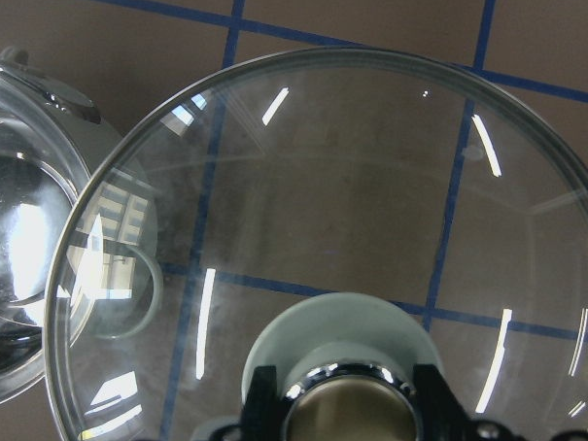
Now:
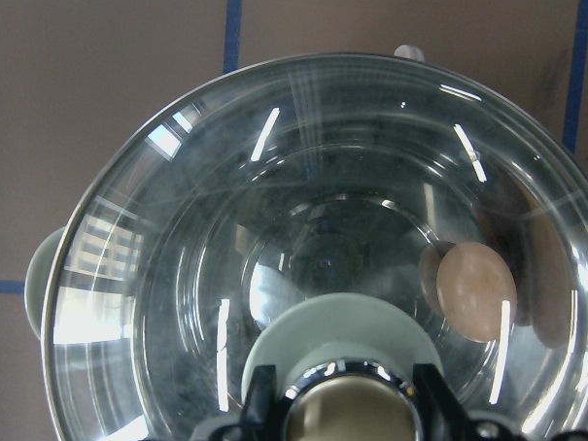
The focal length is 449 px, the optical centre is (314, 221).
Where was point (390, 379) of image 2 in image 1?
moved
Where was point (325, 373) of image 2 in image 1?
moved
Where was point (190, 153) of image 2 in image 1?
out of view
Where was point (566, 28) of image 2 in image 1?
[214, 53]
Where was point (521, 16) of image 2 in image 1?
[181, 40]
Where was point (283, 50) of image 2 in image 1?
out of view
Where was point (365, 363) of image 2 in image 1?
moved
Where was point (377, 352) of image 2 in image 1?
moved
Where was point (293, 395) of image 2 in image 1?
moved
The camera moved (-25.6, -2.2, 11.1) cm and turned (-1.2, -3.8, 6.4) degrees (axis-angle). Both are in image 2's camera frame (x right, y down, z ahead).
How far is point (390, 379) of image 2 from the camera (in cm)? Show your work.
In image 1: it moved, so can't triangulate
Depth ≈ 13.1 cm
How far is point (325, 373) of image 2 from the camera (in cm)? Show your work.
In image 1: it moved, so can't triangulate
Depth ≈ 13.2 cm
